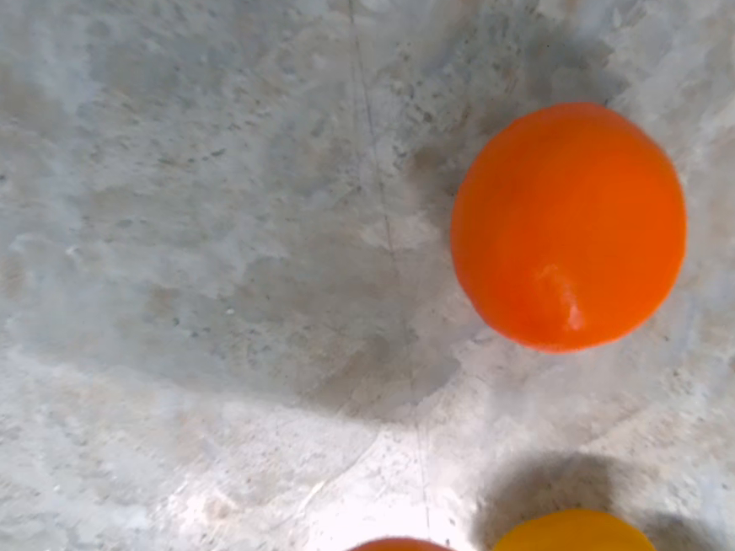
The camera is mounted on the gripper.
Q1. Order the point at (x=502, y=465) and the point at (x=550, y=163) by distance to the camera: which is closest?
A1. The point at (x=550, y=163).

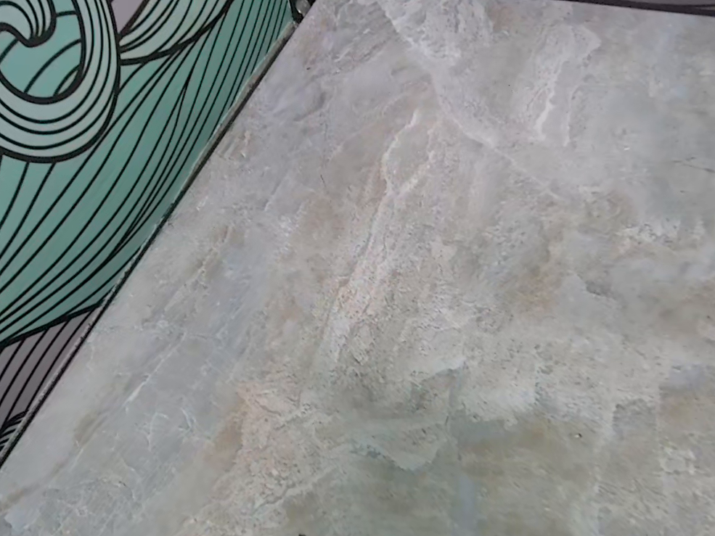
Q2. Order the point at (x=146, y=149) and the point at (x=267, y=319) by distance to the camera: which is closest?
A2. The point at (x=267, y=319).

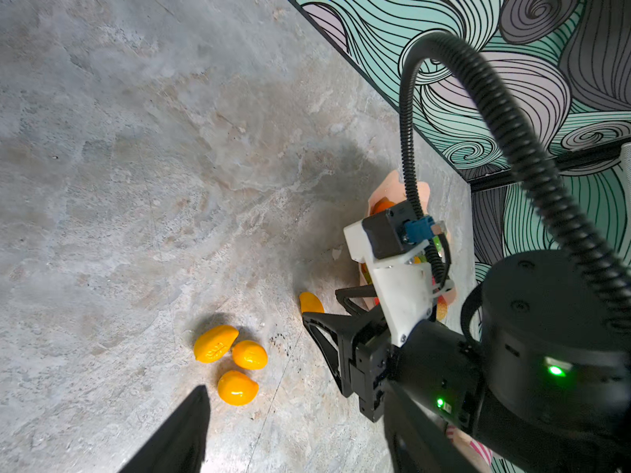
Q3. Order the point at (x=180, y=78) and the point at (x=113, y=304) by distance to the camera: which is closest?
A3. The point at (x=113, y=304).

